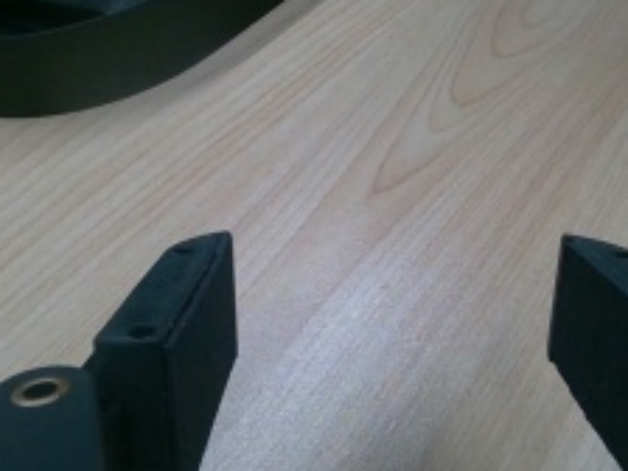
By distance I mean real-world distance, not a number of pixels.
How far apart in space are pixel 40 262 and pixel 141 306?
11.0cm

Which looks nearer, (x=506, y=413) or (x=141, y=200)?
(x=506, y=413)

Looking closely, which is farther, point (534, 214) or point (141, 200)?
point (141, 200)

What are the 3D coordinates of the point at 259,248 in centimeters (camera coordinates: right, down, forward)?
(-1.5, 0.4, 16.8)

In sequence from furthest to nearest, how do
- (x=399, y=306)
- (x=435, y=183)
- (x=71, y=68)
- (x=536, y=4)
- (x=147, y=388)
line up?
(x=536, y=4) > (x=71, y=68) > (x=435, y=183) > (x=399, y=306) > (x=147, y=388)

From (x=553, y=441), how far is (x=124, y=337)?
9.5 centimetres

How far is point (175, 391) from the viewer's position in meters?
0.074

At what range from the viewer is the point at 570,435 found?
125 mm

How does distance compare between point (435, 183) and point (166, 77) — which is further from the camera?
point (166, 77)

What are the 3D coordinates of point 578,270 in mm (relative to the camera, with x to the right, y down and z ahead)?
(40, 5, 89)

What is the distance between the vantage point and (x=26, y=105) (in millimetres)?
215

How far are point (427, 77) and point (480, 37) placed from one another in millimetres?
30

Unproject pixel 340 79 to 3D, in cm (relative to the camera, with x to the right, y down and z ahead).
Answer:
(0.9, -5.4, 21.3)

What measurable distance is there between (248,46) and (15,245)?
0.111 metres

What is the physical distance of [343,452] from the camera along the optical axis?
0.423 ft

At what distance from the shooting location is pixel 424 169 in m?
0.180

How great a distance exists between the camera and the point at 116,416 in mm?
73

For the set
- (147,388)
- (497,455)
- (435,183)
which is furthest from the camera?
(435,183)

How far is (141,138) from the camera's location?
20.5 centimetres

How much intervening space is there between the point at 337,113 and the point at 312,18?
2.38 inches

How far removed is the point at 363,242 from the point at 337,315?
24 mm

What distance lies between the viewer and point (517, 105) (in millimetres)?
193

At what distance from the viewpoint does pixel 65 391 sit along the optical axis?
6.9 cm
